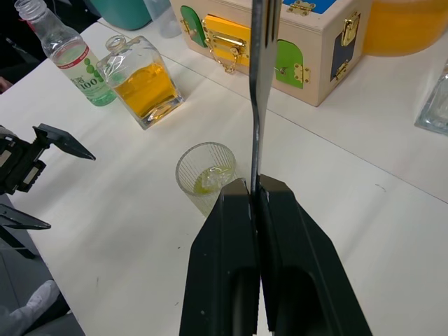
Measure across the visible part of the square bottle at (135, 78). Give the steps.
Real size ≈ 8.6 cm
Endpoints: (116, 93), (162, 59)
Size in the image = √((162 − 116)² + (93 − 59)²) = 57 px
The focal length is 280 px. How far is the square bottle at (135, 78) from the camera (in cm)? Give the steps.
Depth = focal length × real size / size in the image = 280 × 8.6 / 57 = 42.2 cm
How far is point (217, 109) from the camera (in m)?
0.461
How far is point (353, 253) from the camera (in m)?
0.303
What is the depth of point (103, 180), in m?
0.434
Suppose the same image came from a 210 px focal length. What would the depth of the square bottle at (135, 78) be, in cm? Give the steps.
Depth = focal length × real size / size in the image = 210 × 8.6 / 57 = 31.7 cm
